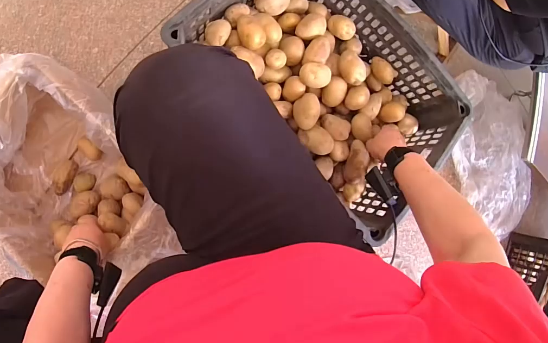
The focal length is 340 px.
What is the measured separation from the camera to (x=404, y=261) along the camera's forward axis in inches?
32.55

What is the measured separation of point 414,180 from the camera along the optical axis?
1.517ft

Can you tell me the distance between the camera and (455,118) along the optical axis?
0.60m

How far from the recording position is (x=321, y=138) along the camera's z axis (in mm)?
608

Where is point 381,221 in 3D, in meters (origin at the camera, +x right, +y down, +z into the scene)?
(0.181, 0.082, 0.534)

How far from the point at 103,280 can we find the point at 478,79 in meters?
1.02

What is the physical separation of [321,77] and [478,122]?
0.60 meters

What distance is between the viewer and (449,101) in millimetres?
599

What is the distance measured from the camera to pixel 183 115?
25.3 centimetres

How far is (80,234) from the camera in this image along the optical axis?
18.66 inches

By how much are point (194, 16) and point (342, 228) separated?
384 mm

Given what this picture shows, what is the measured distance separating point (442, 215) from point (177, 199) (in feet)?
1.05

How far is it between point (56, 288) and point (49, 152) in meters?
0.42

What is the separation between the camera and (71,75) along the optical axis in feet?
1.71

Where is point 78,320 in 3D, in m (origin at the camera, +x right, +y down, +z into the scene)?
(-0.227, 0.179, 0.319)

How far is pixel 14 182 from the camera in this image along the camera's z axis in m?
0.60

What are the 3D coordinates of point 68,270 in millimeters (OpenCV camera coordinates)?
(-271, 134, 372)
